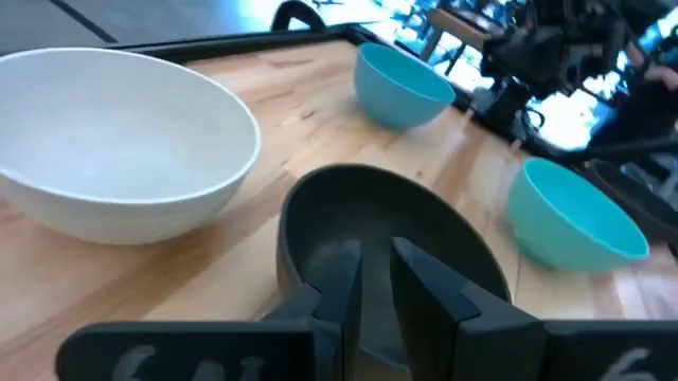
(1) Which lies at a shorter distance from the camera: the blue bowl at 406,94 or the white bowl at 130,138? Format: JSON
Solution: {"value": "white bowl"}
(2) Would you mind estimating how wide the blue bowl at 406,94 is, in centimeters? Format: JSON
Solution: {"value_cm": 12}
